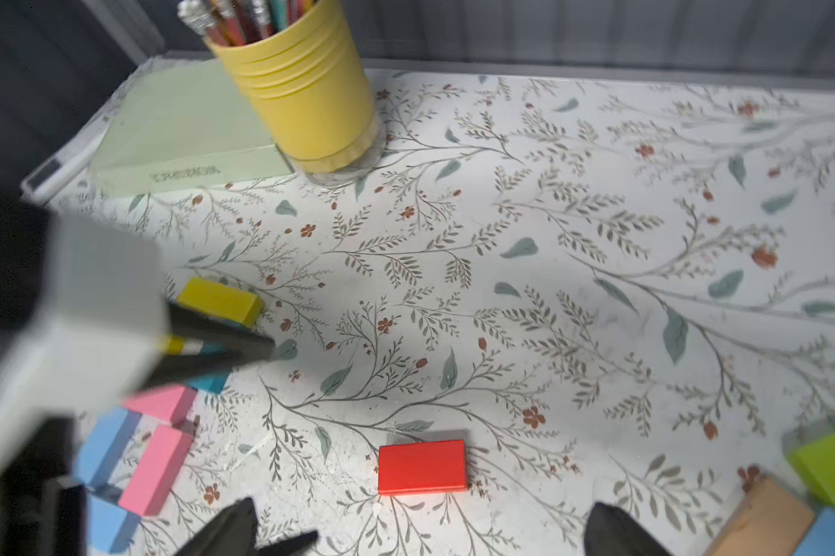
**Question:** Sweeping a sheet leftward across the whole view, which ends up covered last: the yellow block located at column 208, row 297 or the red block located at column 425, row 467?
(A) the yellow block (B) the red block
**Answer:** A

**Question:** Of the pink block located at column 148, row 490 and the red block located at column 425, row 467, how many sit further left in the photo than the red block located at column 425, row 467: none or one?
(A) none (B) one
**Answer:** B

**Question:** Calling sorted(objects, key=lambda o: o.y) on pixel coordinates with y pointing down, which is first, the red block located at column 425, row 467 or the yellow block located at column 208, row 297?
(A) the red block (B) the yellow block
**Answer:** B

